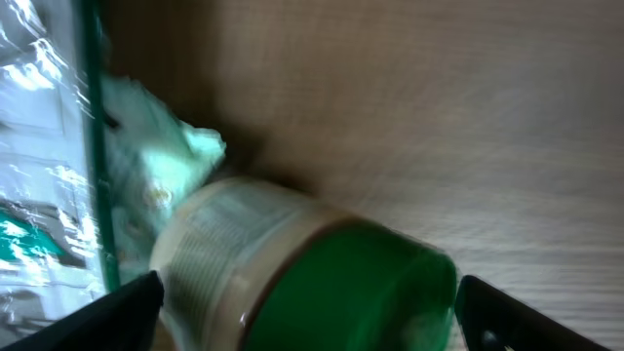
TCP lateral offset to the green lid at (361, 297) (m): 0.012 right
